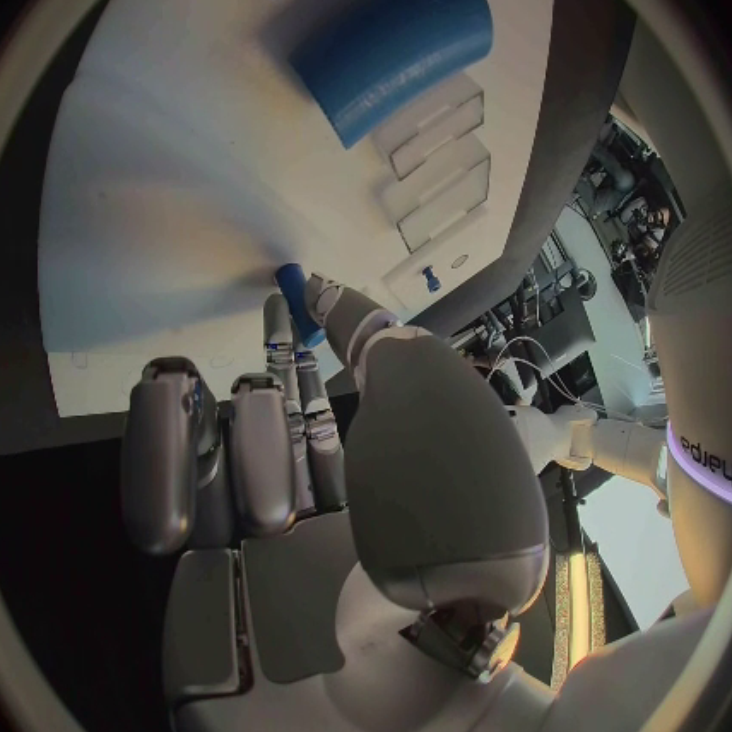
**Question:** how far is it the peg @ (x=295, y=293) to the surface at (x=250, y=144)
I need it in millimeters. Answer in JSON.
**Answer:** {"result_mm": 71}

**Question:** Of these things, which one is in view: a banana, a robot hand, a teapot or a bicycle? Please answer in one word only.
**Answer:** Hand

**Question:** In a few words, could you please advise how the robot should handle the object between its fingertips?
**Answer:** Pinch it gently but securely

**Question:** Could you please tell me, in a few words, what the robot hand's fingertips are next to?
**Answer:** A small blue cylinder

